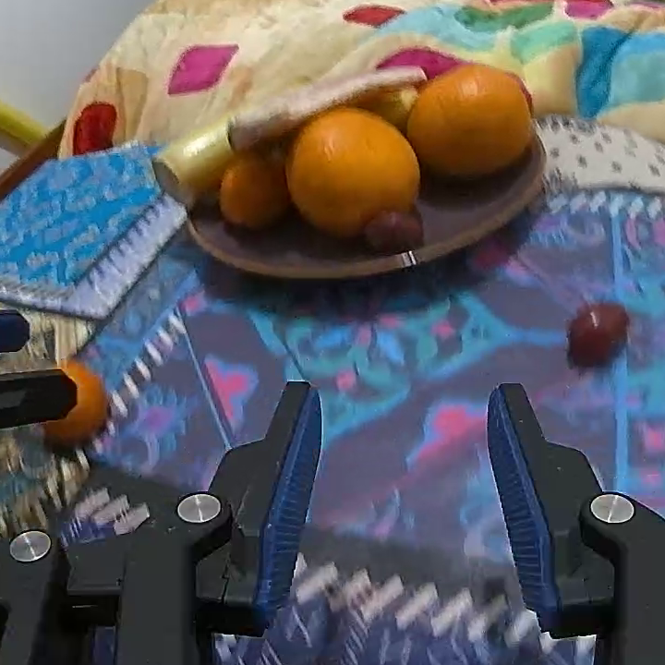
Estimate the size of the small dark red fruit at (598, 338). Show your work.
Physical size ≈ 2.5 cm
Opposite edges: (598, 302), (598, 368)
Size in the image = 368 − 302 = 66 px
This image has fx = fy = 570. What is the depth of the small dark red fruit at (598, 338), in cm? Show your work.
Depth = focal length × physical size / size in the image = 570 × 2.5 / 66 = 21.6 cm
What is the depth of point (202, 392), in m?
0.216
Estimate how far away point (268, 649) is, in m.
0.132
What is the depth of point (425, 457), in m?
0.182
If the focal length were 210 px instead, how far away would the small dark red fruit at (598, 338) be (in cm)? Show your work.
Depth = focal length × physical size / size in the image = 210 × 2.5 / 66 = 8.0 cm
